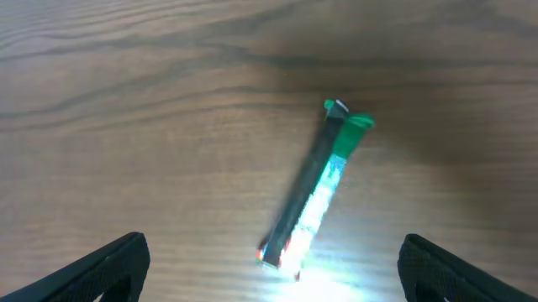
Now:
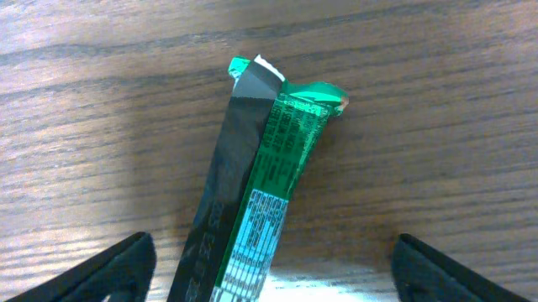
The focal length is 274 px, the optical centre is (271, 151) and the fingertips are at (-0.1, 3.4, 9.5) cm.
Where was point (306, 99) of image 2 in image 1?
[357, 120]
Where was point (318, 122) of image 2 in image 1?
[359, 130]
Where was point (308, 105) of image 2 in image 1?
[357, 122]
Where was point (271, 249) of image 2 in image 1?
[335, 180]
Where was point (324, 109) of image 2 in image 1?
[362, 125]
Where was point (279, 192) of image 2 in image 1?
[342, 157]
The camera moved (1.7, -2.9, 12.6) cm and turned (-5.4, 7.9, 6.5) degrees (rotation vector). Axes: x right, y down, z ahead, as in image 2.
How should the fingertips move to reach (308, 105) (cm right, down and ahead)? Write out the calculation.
Match in image 1: (357, 122)
Lens distortion: small, but the point shifts too little to triangulate reliably
Depth ≈ 8.1 cm
Right of the camera = (x − centre x) × depth / focal length = (308 − 271) × 8.1 / 274 = 1.1 cm
Down from the camera = (y − centre y) × depth / focal length = (105 − 151) × 8.1 / 274 = -1.4 cm
Offset = (right, down, depth) − fingertips = (1.1, -1.4, 8.1) − (-0.1, 3.4, 9.5) = (1.2, -4.8, -1.4) cm
Between the fingers? no
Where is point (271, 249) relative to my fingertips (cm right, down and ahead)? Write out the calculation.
Match in image 1: (335, 180)
Lens distortion: small
Without the rotation = (335, 180) rotated by (5.4, -7.9, -6.5) degrees = (297, 149)
Disparity in y = 149 − 249 = -100 px
Pixels from centre = 149 − 151 = -2 px
Depth = (focal length × move down − pixels from centre × move ahead) / disparity = (274 × (-2.9) − (-2) × 12.6) / (-100) = (-794.6 − (-25.2)) / (-100) = -769.4 / (-100) = 7.7 cm
Right of the camera = (x − centre x) × depth / focal length = (271 − 271) × 7.7 / 274 = 0.0 cm
Down from the camera = (y − centre y) × depth / focal length = (249 − 151) × 7.7 / 274 = 2.8 cm
Offset = (right, down, depth) − fingertips = (0.0, 2.8, 7.7) − (-0.1, 3.4, 9.5) = (0.1, -0.6, -1.8) cm
Between the fingers? maybe
